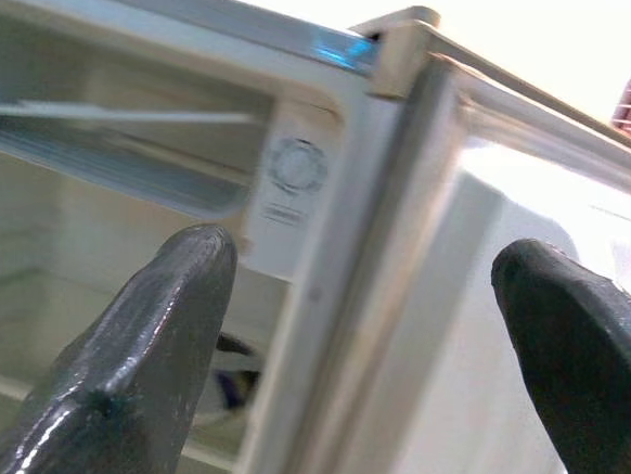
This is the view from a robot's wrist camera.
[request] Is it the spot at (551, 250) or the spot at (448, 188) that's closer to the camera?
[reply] the spot at (551, 250)
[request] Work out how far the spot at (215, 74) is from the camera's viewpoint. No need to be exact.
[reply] 279 mm
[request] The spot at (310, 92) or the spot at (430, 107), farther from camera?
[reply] the spot at (310, 92)
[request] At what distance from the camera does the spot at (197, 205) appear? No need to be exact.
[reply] 363 mm
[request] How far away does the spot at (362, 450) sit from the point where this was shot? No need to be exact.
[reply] 227 mm
